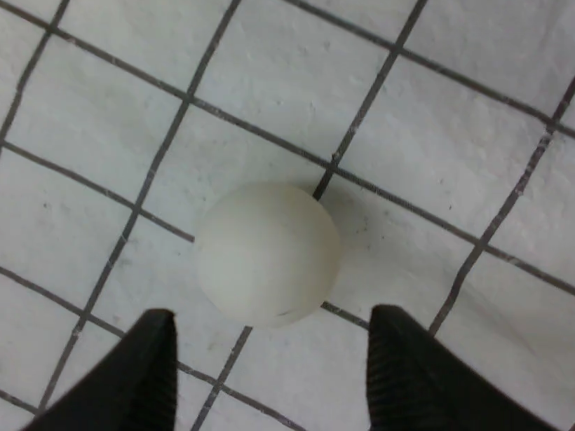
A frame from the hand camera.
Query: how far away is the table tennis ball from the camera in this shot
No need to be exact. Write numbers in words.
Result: One hundred seventy millimetres
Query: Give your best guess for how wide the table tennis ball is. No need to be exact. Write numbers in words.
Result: Forty millimetres
